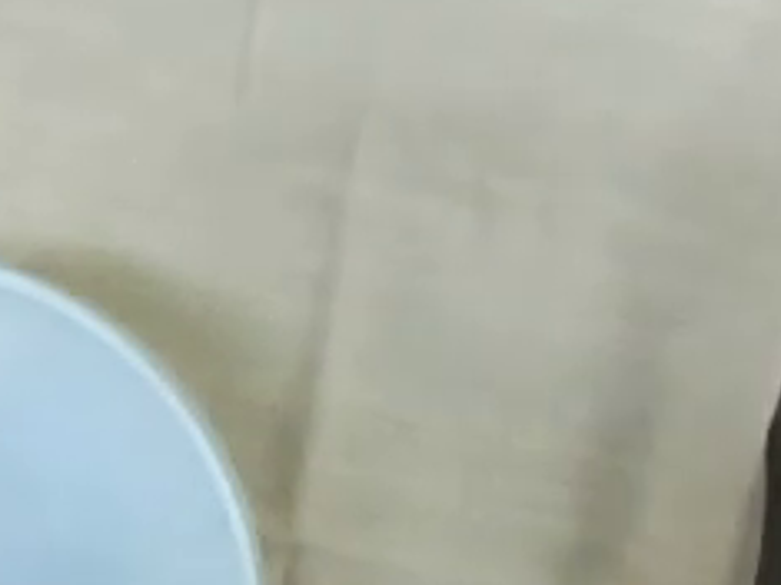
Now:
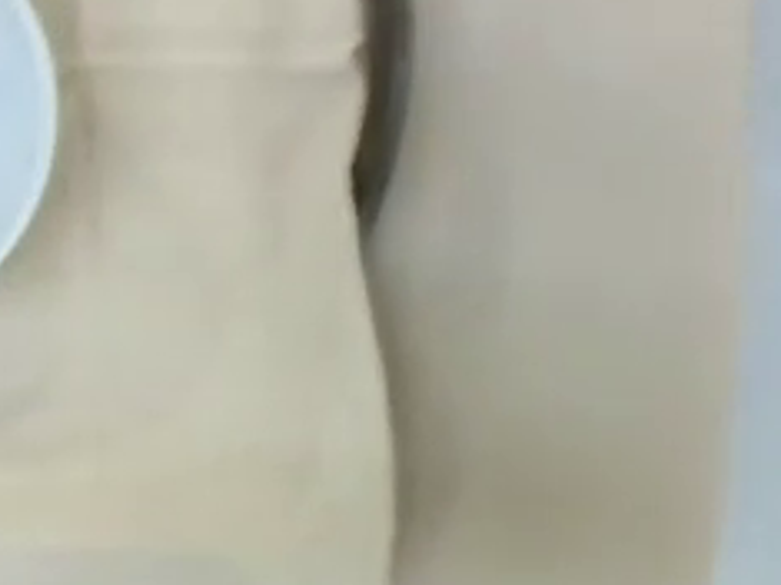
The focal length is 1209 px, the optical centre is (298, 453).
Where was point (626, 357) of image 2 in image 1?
out of view
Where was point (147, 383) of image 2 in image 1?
out of view
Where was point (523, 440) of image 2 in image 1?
out of view
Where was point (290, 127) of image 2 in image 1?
out of view
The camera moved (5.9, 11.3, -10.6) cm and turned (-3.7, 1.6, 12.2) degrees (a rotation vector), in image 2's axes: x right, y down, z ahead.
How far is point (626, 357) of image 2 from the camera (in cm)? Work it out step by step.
Same point in image 1: out of view, so can't triangulate
Depth ≈ 35.5 cm
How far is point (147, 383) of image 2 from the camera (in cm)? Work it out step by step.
Same point in image 1: out of view, so can't triangulate
Depth ≈ 34.7 cm
